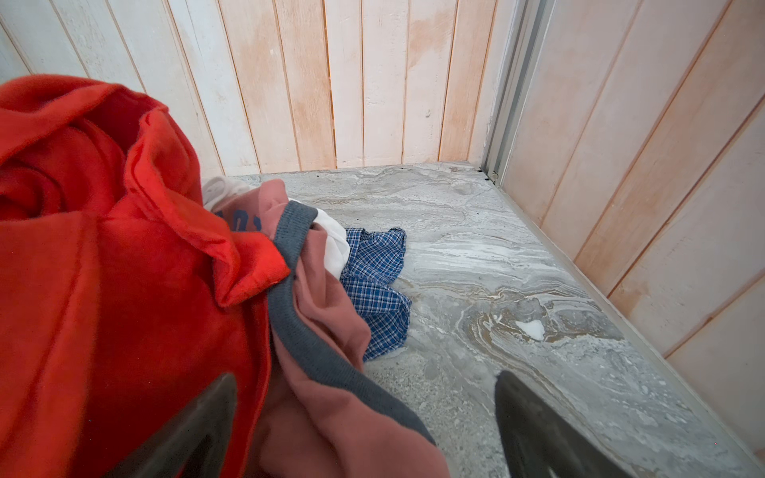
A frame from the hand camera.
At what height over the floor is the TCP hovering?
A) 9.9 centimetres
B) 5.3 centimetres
A
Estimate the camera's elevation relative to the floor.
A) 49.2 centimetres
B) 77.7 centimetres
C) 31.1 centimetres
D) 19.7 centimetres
D
